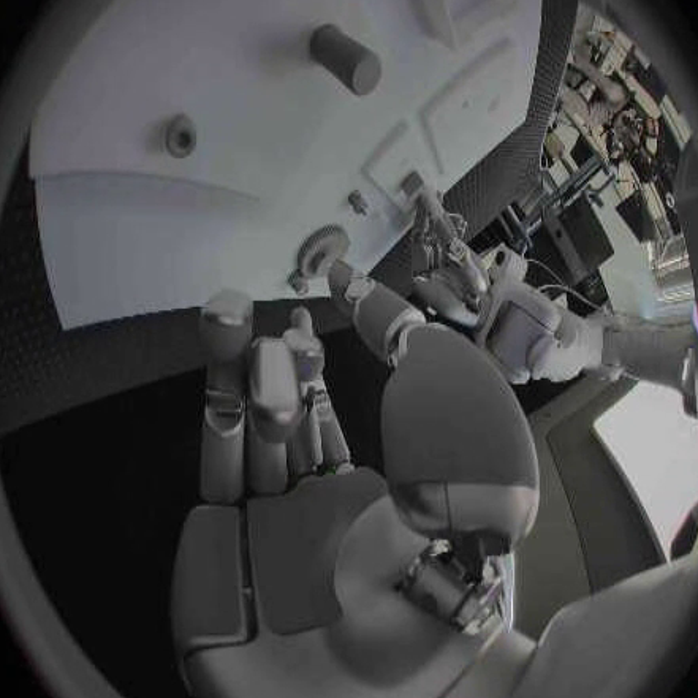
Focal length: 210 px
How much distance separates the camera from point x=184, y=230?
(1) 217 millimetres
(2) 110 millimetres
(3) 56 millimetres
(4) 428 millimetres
(2)
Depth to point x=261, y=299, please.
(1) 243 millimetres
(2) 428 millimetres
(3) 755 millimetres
(1)
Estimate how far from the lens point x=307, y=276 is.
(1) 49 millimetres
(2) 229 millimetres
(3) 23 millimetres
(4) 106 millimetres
(2)
